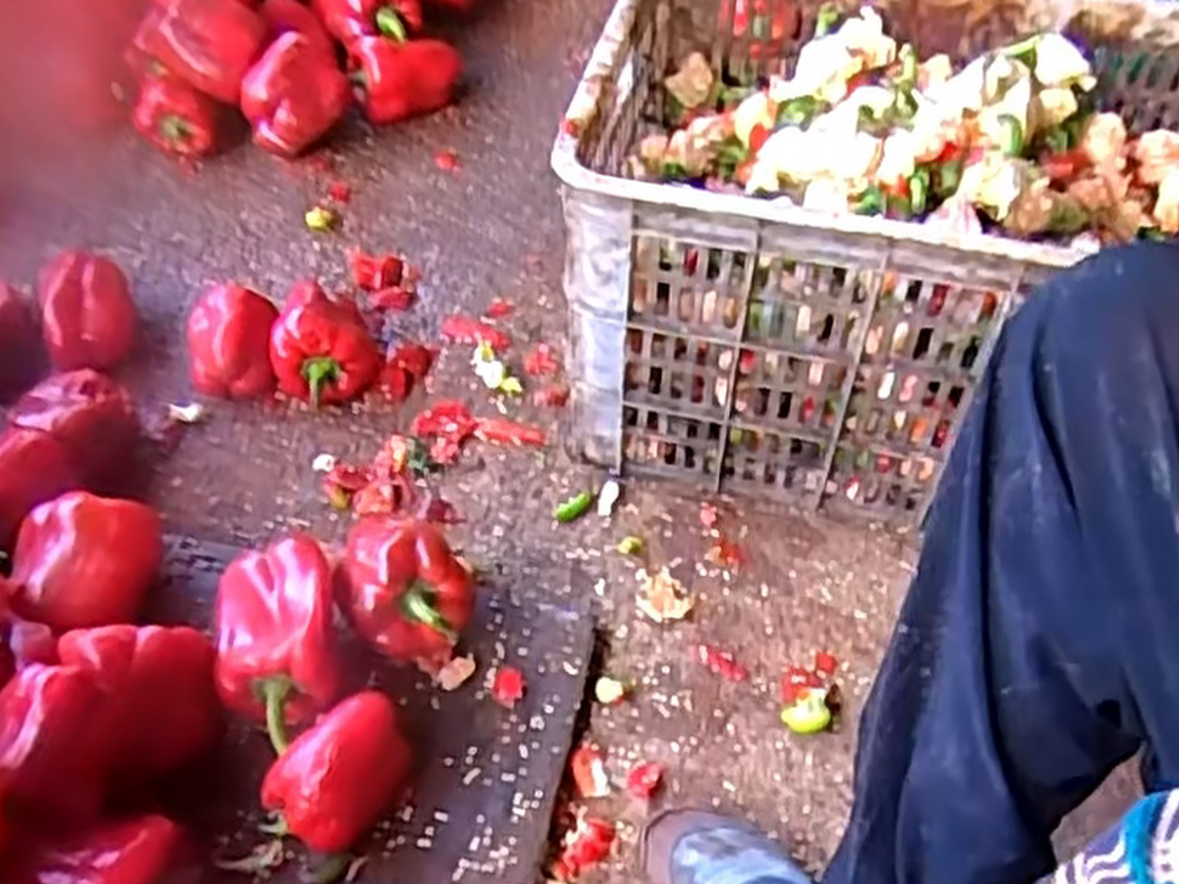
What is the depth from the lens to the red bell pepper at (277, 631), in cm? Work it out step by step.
Edge pixels: (264, 546), (281, 755)
True span parallel to the image plane ≈ 14.1 cm
Apparent span = √((281 - 264)² + (755 - 546)²) = 210 px
Focal length ≈ 1090 px
Distance from the camera = focal length × true span / apparent span = 1090 × 14.1 / 210 = 73.2 cm
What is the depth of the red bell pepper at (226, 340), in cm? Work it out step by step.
Edge pixels: (231, 281), (231, 399)
True span parallel to the image plane ≈ 10.4 cm
Apparent span = 399 - 281 = 118 px
Distance from the camera = focal length × true span / apparent span = 1090 × 10.4 / 118 = 96.1 cm
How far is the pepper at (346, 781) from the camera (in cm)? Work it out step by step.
Edge pixels: (285, 830), (399, 717)
True span parallel to the image plane ≈ 10.2 cm
Apparent span = √((399 - 285)² + (830 - 717)²) = 161 px
Distance from the camera = focal length × true span / apparent span = 1090 × 10.2 / 161 = 69.1 cm
